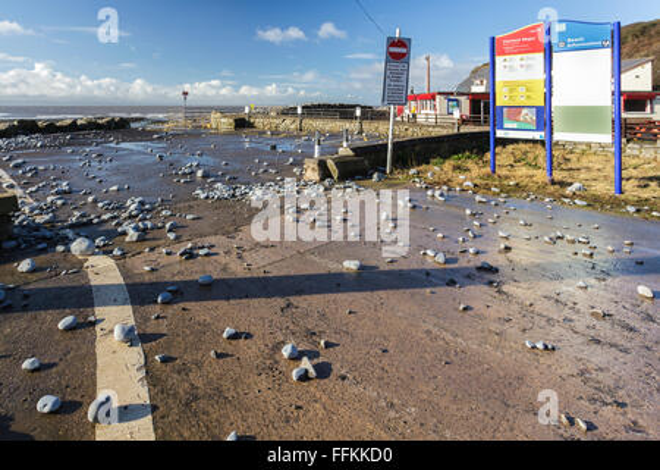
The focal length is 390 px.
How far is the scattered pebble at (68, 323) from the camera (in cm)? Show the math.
Edge pixels: (57, 327), (77, 319)
Actual span ≈ 19.3 cm
Span in the image = √((77 − 57)² + (327 − 319)²) = 22 px
Depth = focal length × actual span ÷ span in the image = 390 × 19.3 ÷ 22 = 342.1 cm
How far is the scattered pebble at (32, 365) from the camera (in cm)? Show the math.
Edge pixels: (21, 364), (40, 364)
Actual span ≈ 14.4 cm
Span in the image = 40 − 21 = 19 px
Depth = focal length × actual span ÷ span in the image = 390 × 14.4 ÷ 19 = 295.6 cm
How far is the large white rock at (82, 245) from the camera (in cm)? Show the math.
Edge pixels: (69, 246), (95, 246)
Actual span ≈ 35.0 cm
Span in the image = 95 − 69 = 26 px
Depth = focal length × actual span ÷ span in the image = 390 × 35.0 ÷ 26 = 525.0 cm
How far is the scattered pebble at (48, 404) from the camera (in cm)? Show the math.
Edge pixels: (36, 404), (61, 404)
Actual span ≈ 16.0 cm
Span in the image = 61 − 36 = 25 px
Depth = focal length × actual span ÷ span in the image = 390 × 16.0 ÷ 25 = 249.6 cm
